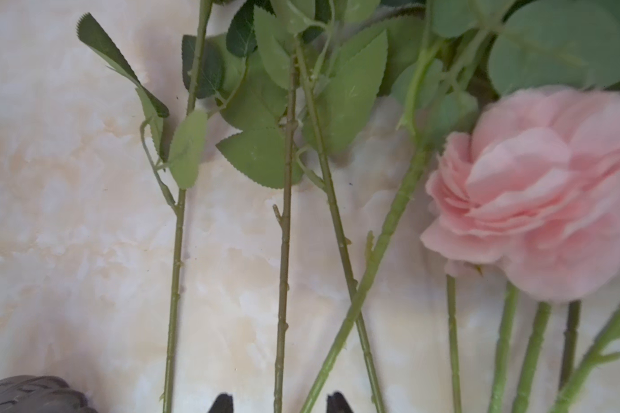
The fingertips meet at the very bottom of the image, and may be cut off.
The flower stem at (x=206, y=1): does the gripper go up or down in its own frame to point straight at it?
up
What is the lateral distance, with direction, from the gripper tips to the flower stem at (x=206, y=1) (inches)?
left: 1.4
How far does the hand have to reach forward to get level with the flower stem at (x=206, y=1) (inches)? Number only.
5.7
